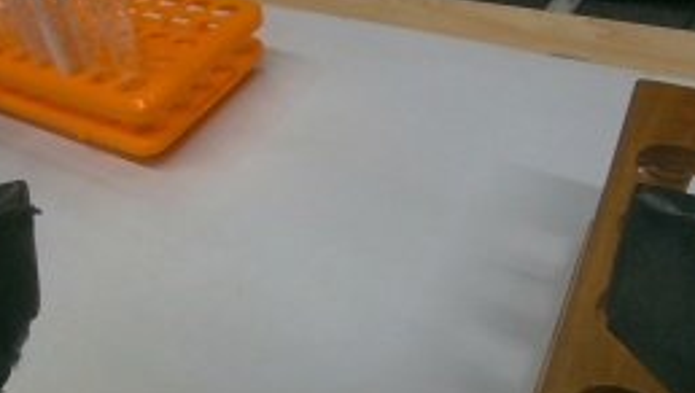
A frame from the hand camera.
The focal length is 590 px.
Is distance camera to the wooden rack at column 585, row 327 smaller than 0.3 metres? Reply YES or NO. YES
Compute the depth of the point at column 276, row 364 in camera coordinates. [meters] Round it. 0.23 metres
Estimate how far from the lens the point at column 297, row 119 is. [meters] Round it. 0.35 metres
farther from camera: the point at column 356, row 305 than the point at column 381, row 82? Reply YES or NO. NO
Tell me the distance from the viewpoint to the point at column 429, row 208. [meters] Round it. 0.29 metres
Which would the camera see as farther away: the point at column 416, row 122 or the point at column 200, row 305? the point at column 416, row 122
